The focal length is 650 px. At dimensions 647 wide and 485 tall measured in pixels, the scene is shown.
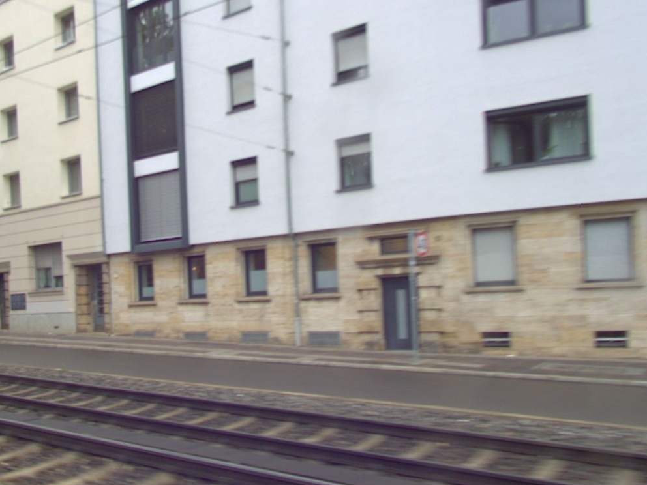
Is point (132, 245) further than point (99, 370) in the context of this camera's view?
Yes

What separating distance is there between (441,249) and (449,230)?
0.54m

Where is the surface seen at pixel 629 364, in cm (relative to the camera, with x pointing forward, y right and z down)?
(1540, 664, 265)

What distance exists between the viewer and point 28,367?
1641 cm

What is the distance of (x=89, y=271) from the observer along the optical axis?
2548cm

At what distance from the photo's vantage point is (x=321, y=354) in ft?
61.0

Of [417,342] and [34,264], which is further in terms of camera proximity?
[34,264]

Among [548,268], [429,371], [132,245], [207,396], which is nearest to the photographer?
[207,396]

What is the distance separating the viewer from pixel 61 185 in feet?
84.9

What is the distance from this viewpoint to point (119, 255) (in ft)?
78.6

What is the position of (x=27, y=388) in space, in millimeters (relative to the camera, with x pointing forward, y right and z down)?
(11899, -5761, 2771)

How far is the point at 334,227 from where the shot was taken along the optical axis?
19.5m

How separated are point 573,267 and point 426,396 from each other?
7.23 m

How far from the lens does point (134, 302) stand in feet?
78.2

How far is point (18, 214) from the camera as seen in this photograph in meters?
27.2

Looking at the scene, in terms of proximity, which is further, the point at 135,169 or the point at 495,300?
the point at 135,169

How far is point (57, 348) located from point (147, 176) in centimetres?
685

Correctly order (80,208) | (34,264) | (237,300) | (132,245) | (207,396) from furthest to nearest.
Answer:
1. (34,264)
2. (80,208)
3. (132,245)
4. (237,300)
5. (207,396)

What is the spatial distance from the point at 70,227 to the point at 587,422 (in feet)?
71.4

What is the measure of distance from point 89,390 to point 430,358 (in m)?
9.33

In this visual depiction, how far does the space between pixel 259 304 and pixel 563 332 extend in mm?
8756

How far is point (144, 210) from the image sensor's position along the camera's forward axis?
76.6ft

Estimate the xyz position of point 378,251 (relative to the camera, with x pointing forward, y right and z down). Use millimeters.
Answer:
(18951, 1517, 282)
